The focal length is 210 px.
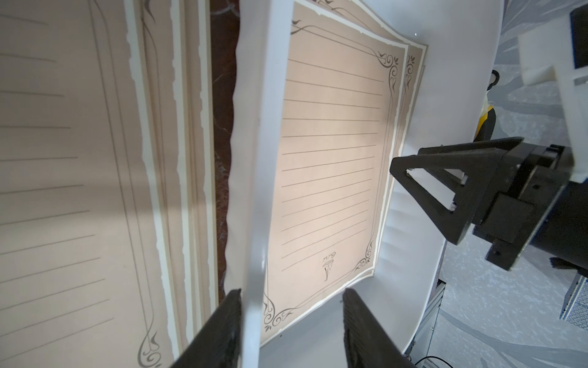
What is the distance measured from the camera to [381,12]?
182 mm

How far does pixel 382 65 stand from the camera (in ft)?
0.661

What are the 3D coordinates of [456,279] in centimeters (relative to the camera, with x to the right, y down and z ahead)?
(49.3, 27.3, 61.9)

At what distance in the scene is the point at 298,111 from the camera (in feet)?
0.507

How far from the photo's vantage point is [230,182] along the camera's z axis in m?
0.137

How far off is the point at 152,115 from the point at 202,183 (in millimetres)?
41

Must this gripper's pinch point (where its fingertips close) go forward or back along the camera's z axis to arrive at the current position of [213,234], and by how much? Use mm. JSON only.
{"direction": "forward", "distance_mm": 40}

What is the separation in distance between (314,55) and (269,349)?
0.796 feet

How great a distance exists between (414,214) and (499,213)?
125 mm

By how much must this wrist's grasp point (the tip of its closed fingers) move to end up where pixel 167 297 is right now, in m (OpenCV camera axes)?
(-0.078, 0.016, 0.032)

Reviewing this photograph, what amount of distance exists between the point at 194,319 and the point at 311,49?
19.6 centimetres

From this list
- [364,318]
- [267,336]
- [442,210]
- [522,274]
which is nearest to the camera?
[364,318]

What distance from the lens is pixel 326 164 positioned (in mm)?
186

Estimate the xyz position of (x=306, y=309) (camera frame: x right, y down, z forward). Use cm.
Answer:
(1.5, 12.5, 21.8)

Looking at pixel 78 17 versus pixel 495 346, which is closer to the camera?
pixel 78 17

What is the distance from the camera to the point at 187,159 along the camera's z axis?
115mm

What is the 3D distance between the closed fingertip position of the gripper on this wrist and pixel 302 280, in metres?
0.114

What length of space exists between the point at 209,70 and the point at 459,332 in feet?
2.963

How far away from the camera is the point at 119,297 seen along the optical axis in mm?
113

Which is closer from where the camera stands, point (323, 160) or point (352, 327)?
point (352, 327)

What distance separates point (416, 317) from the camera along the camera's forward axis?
25.4 cm

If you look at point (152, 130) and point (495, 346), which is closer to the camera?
point (152, 130)

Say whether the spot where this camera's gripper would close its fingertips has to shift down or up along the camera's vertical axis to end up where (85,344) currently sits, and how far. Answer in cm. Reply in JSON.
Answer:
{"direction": "down", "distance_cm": 2.9}

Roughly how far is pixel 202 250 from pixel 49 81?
0.102 meters

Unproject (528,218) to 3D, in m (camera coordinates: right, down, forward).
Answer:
(0.137, 0.019, 0.119)

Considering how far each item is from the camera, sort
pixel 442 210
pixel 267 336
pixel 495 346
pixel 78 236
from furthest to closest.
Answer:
pixel 495 346 → pixel 267 336 → pixel 442 210 → pixel 78 236

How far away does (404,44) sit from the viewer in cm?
21.5
